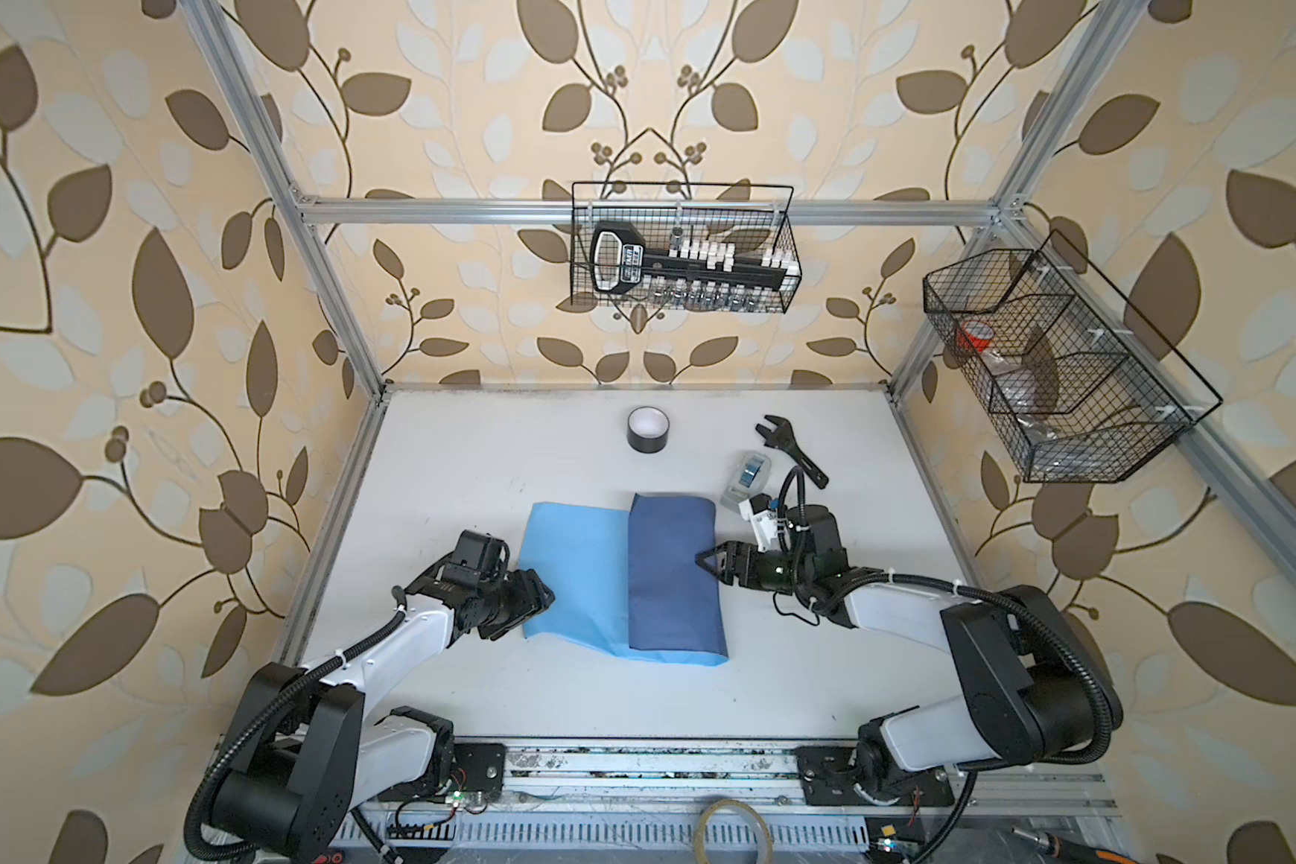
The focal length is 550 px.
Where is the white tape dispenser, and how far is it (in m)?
(751, 473), 1.021 m
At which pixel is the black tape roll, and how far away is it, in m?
(647, 427), 1.146 m
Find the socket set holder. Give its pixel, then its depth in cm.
(685, 274), 87.2 cm
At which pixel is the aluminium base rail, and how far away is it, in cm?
(542, 779), 76.4 cm
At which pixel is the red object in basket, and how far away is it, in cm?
(973, 337), 81.4 cm
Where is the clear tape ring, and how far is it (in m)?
(763, 834), 0.679 m
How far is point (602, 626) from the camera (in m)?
0.887
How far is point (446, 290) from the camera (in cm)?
107.6
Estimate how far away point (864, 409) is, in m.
1.192
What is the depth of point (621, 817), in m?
0.725
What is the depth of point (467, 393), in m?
1.230
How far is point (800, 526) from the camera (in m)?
0.730
